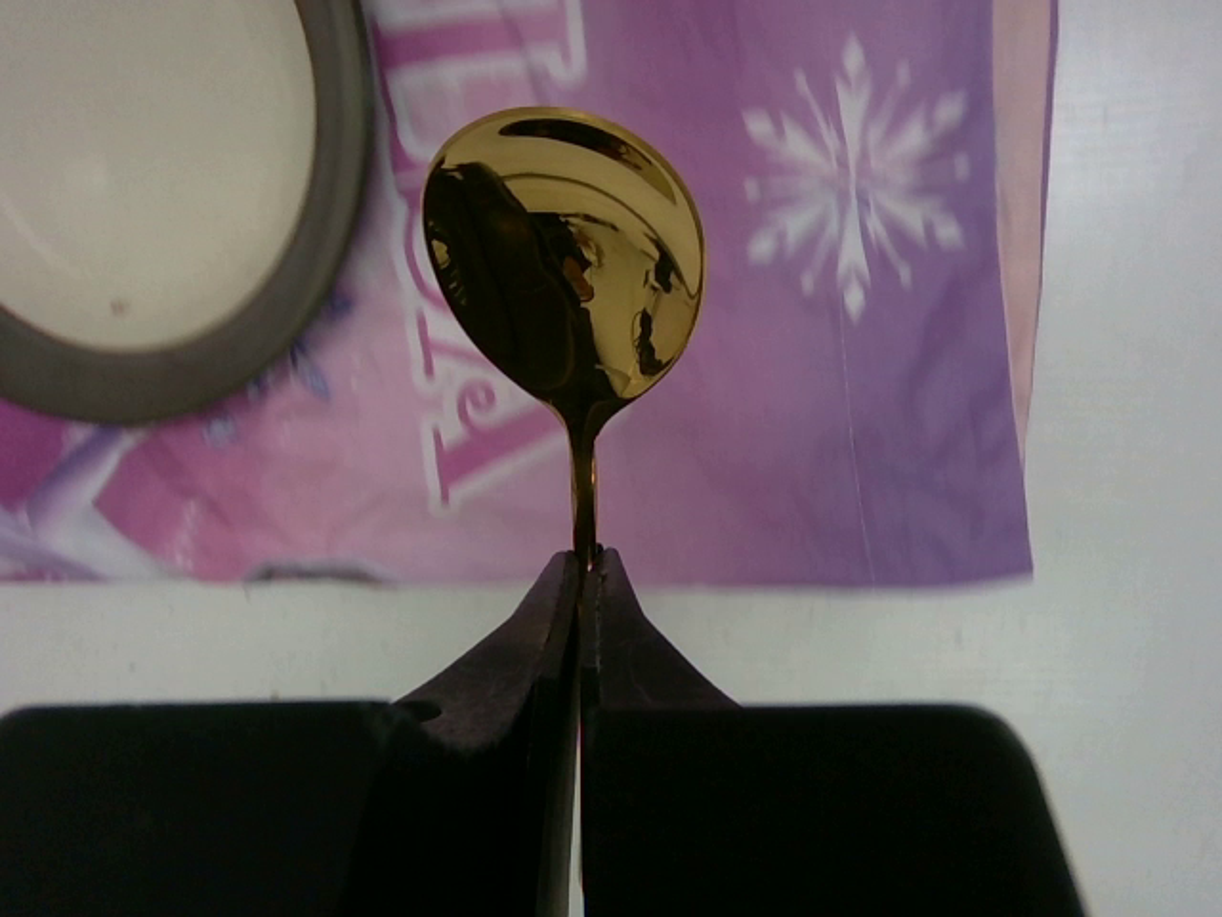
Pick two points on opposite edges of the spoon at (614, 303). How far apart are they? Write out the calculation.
True size ≈ 3.8 cm
Edge pixels: (494, 364), (704, 259)
Size in the image = sqrt((704 - 494)^2 + (364 - 259)^2) = 235 px
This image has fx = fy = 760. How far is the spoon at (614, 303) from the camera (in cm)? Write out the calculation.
Depth = focal length * true size / size in the image = 760 * 3.8 / 235 = 12.3 cm
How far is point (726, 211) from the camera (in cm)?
24.1
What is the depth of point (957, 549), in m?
0.238
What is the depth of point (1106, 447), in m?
0.240
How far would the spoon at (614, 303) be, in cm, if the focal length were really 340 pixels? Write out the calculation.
Depth = focal length * true size / size in the image = 340 * 3.8 / 235 = 5.5 cm
